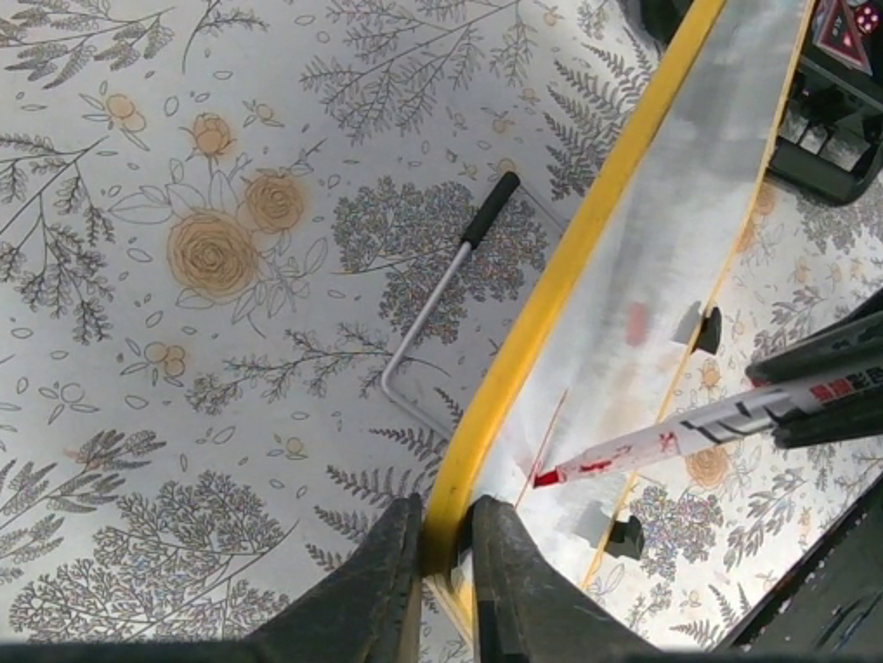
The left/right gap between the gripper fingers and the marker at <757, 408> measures 6.9 centimetres to the right.
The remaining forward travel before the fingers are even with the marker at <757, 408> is 3.1 centimetres.
